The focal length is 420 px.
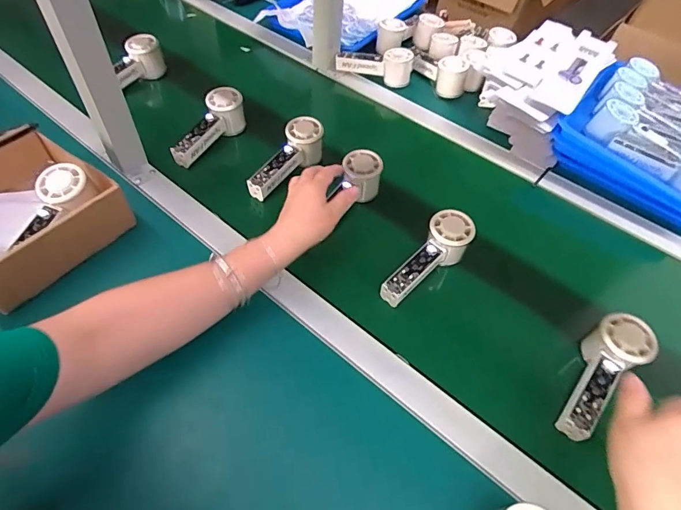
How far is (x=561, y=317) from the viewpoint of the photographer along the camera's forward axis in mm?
552

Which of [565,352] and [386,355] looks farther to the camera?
[565,352]

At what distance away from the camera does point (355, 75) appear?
0.832m

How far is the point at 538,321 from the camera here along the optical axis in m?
0.568

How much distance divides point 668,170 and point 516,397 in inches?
15.76

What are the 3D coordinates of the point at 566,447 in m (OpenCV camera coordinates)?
(0.290, 0.247, 0.536)

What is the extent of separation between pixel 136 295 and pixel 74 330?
0.058 m

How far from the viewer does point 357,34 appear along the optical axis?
89.4 cm

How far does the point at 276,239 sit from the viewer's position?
0.472 meters

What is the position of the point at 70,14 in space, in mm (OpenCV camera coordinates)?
(-305, -271, 471)

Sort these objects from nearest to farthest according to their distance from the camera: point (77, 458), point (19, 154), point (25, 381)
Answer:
point (25, 381) → point (77, 458) → point (19, 154)

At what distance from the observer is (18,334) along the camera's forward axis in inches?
13.31

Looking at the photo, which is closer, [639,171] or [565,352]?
[565,352]

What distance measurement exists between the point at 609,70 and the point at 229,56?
844 mm

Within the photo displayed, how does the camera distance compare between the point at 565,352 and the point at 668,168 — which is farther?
the point at 668,168

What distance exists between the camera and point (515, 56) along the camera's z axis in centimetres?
74.9

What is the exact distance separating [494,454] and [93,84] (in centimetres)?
64.4

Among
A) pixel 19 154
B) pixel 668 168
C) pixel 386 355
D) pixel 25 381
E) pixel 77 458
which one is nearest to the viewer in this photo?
pixel 25 381

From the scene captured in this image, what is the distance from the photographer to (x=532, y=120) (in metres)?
0.665

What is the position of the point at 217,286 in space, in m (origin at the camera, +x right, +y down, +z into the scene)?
(-0.128, 0.033, 0.437)

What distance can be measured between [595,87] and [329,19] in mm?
499

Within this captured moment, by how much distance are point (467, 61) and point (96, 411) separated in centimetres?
79.0

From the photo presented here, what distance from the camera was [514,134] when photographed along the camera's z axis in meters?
0.720
